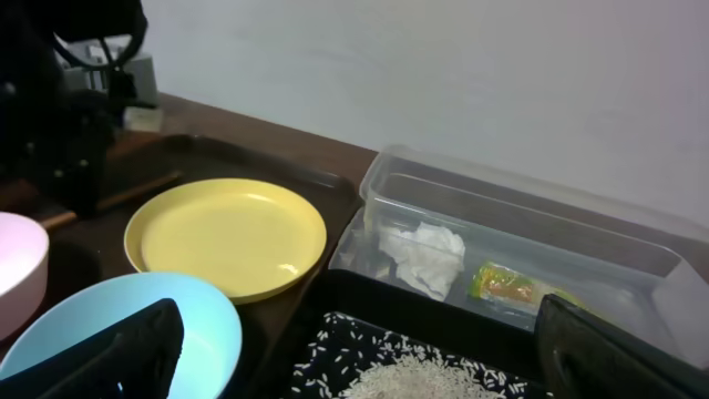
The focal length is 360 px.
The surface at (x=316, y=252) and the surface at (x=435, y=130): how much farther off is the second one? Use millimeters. Roughly 236 mm farther from the camera.
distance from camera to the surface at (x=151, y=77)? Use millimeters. That's 574 mm.
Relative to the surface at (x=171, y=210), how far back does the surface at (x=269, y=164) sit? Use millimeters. Around 132 mm, I think.
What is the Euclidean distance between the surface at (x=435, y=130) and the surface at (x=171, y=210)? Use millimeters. Looks like 409 mm.
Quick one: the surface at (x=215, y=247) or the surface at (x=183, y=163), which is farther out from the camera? The surface at (x=183, y=163) is the more distant one.
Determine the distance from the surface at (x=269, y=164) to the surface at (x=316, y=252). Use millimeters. I'd say 205 mm.
